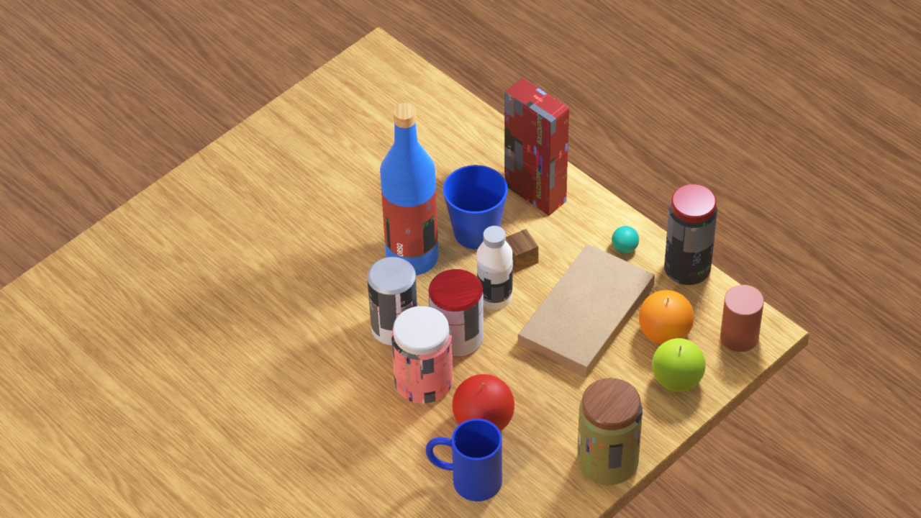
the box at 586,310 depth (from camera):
10.2 ft.
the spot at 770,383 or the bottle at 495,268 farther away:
The spot at 770,383.
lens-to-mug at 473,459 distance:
9.4 ft.
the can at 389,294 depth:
9.9 ft.
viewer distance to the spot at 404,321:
9.8 ft.
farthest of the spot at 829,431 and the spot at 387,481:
The spot at 829,431.
